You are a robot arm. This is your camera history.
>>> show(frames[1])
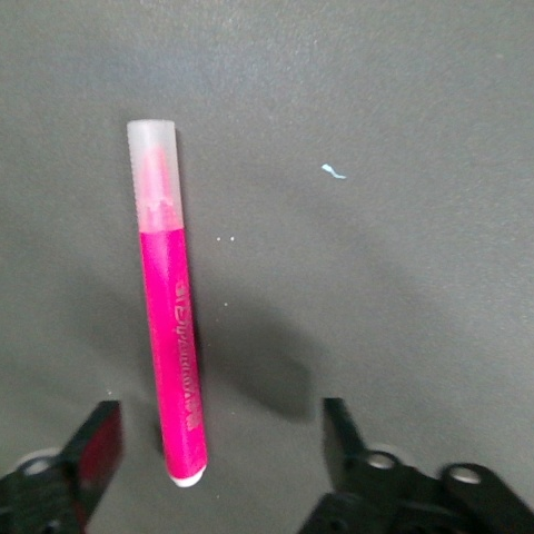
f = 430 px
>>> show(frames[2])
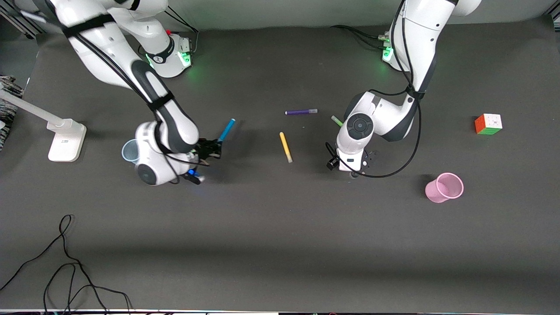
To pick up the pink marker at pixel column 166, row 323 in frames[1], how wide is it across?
1.6 centimetres
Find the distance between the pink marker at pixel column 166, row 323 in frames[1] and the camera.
14.9 centimetres
